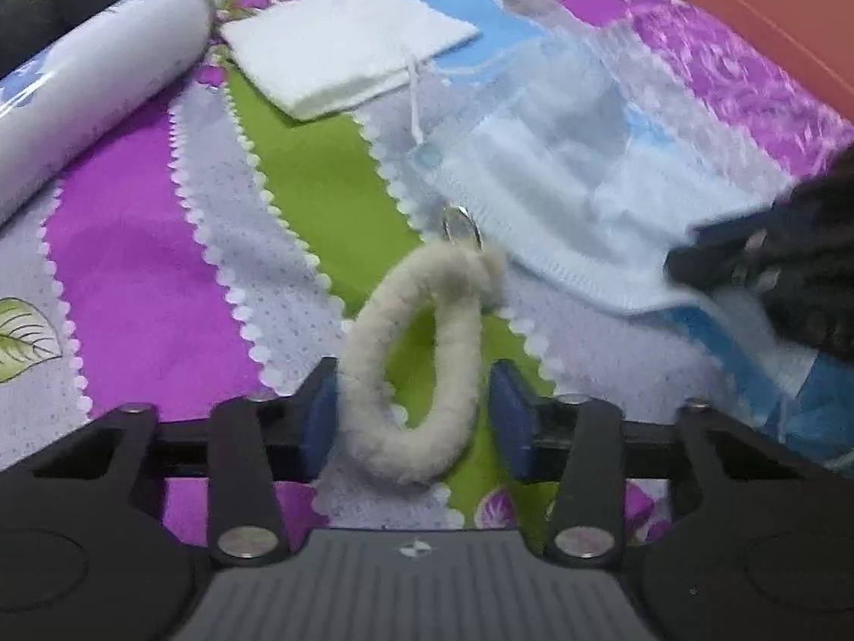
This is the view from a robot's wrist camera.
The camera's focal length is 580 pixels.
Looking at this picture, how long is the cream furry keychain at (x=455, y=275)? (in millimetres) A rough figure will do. around 75 mm
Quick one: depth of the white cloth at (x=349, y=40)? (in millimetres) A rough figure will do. around 310 mm
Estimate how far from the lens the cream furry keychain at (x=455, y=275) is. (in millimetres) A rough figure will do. around 181 mm
